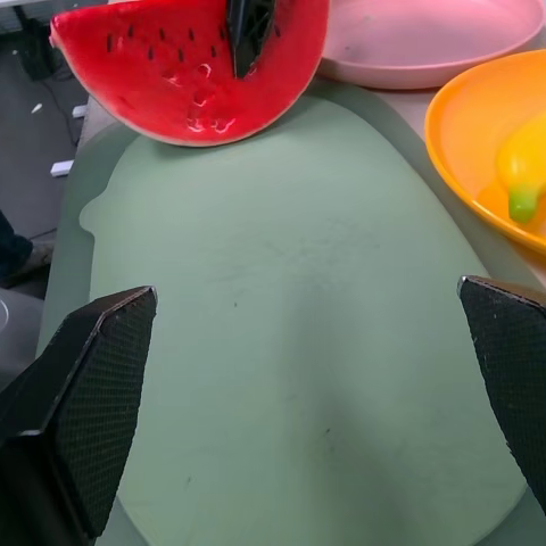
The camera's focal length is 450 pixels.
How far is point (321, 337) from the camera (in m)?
0.18
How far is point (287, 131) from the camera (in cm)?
28.8
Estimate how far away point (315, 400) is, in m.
0.17
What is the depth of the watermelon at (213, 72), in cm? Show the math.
Physical span ~ 13.6 cm
Edges: (74, 72), (313, 72)
Span in the image = 313 - 74 = 239 px
Distance = focal length * physical span / span in the image = 450 * 13.6 / 239 = 25.6 cm
